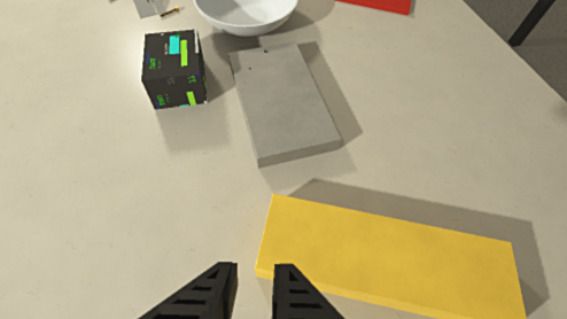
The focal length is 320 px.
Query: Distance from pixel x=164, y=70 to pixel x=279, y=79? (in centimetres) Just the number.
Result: 15.1
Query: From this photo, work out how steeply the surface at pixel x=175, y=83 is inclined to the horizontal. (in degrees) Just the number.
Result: 90
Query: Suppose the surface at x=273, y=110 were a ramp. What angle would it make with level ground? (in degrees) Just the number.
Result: 0
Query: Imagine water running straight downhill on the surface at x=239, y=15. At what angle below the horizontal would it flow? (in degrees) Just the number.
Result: 0
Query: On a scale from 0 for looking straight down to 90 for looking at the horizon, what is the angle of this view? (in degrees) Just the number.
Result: 30
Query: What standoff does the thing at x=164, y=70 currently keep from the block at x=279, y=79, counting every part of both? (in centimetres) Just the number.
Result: 3.8
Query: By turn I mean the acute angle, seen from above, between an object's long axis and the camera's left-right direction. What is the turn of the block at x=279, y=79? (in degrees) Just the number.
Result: 74
